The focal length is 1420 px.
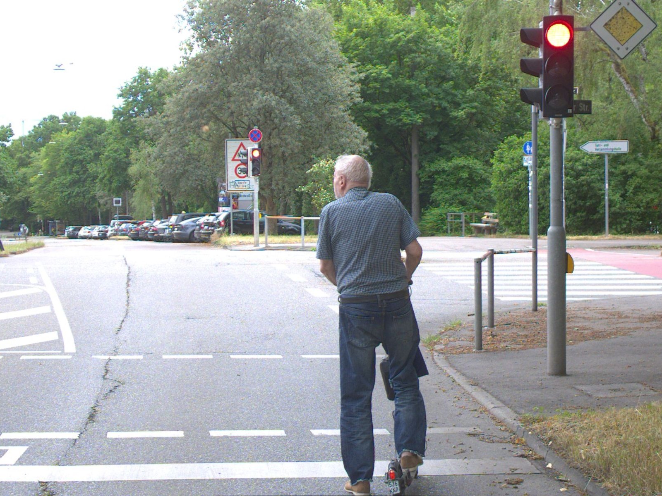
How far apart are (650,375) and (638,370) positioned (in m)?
0.40

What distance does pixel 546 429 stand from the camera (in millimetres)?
9530

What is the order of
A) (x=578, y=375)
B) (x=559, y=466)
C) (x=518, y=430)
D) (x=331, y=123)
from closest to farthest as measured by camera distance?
(x=559, y=466)
(x=518, y=430)
(x=578, y=375)
(x=331, y=123)

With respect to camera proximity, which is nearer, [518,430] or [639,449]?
[639,449]

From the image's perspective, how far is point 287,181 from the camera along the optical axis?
52.1 metres

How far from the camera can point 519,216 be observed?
48719mm

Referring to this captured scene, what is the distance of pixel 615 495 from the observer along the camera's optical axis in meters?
7.40

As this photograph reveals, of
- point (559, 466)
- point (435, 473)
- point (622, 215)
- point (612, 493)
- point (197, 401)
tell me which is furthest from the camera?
point (622, 215)

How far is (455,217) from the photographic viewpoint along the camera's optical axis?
5934cm

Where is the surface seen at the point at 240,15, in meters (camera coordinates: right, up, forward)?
(-3.38, 8.62, 52.73)

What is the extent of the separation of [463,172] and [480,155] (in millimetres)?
1127

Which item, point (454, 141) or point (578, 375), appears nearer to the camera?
point (578, 375)

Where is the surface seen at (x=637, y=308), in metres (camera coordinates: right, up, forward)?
(4.45, -0.87, 20.60)

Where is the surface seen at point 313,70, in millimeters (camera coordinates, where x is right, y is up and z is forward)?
(-638, 6451, 51726)

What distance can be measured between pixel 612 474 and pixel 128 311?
13004 mm

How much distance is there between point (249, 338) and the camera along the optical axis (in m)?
16.3

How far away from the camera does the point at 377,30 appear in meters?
62.0

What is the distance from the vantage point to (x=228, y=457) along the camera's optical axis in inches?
348

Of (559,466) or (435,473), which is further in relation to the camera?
(559,466)

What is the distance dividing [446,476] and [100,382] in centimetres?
496

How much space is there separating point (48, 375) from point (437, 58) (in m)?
49.3

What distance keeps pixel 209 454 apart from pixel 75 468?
2.96 ft

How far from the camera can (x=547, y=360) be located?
14.1 metres
